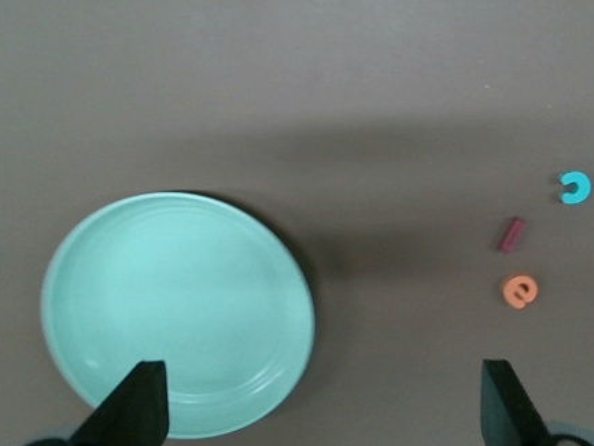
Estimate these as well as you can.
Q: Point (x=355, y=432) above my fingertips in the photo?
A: no
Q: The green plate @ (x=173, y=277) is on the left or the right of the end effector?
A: left
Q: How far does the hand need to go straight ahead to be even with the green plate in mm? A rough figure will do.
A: 238 mm
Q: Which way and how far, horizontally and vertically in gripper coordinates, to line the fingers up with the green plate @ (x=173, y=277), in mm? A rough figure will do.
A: left 132 mm, down 41 mm
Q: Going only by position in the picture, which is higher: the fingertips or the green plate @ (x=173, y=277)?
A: the green plate @ (x=173, y=277)
